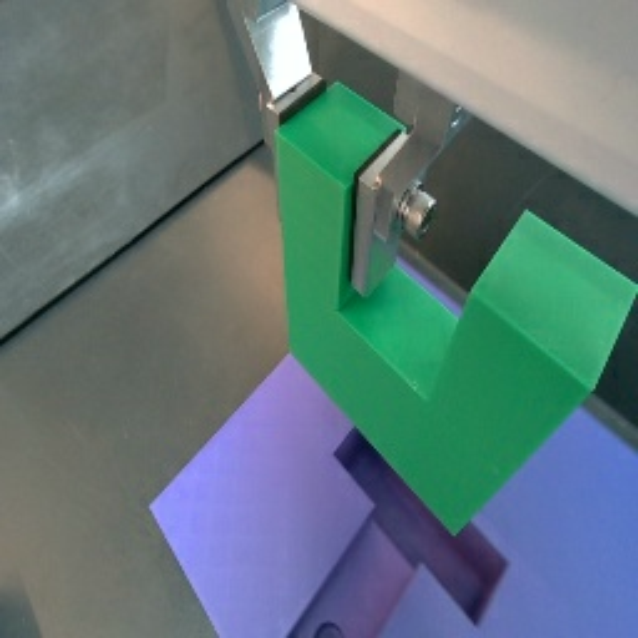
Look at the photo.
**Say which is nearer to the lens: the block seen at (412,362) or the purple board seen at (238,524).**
The block

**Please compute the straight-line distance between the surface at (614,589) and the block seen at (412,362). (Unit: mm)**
173 millimeters

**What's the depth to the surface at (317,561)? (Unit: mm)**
220 millimeters

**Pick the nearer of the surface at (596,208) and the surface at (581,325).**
The surface at (581,325)

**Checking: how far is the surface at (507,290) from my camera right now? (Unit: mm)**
96 millimeters

